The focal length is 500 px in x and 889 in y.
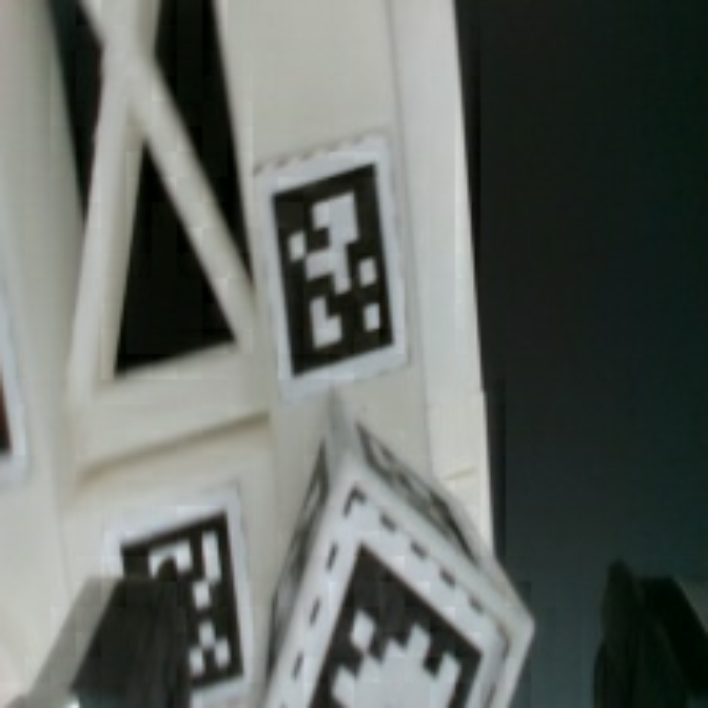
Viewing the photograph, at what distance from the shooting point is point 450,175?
0.17 meters

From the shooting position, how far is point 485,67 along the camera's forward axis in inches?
6.94

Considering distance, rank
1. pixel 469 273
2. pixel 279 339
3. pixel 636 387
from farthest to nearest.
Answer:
1. pixel 636 387
2. pixel 469 273
3. pixel 279 339

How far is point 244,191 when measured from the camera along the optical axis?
94 millimetres

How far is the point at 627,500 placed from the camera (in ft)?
0.67

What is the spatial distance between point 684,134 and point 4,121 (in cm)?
20.8

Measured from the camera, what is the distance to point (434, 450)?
18.0cm

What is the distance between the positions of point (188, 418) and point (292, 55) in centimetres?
4.6

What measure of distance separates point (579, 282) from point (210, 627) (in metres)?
0.15

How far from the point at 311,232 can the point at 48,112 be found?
0.05 metres

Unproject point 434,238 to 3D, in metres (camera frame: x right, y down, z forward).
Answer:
(0.026, -0.021, 0.171)

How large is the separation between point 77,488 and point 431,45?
0.12m

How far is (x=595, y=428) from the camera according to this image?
0.20 m

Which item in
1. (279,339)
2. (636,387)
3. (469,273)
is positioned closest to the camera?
(279,339)

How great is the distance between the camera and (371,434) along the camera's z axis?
94mm

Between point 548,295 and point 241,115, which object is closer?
point 241,115

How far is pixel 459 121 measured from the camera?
6.63 inches

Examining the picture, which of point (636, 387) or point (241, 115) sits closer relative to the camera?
point (241, 115)

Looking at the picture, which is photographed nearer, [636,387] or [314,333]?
[314,333]

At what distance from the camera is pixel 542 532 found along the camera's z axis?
200 millimetres

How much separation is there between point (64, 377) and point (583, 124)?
0.17 m

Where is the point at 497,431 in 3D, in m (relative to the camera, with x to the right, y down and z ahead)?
(0.053, 0.018, 0.191)

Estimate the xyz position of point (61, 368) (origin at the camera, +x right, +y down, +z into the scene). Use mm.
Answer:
(-57, 2, 95)
